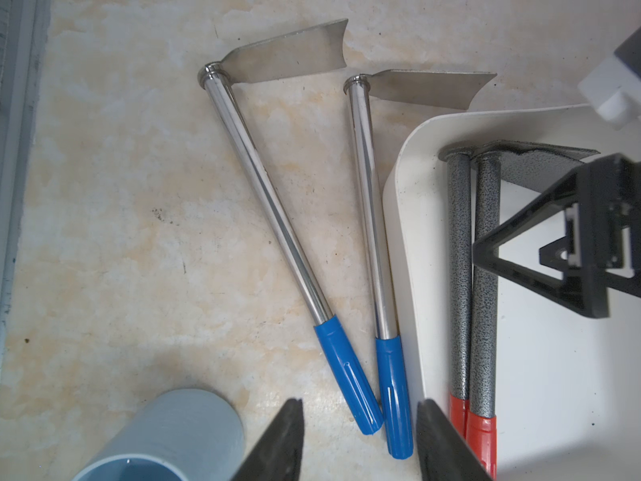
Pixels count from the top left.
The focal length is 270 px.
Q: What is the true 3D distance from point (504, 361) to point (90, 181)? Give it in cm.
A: Approx. 44.5 centimetres
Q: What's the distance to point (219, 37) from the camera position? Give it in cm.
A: Approx. 28.4 centimetres
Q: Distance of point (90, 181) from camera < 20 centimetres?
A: Nope
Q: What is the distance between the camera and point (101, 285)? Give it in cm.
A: Approx. 26.8 centimetres
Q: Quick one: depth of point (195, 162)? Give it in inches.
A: Approx. 10.9 inches
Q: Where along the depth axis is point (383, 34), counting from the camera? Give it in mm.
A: Approx. 291 millimetres
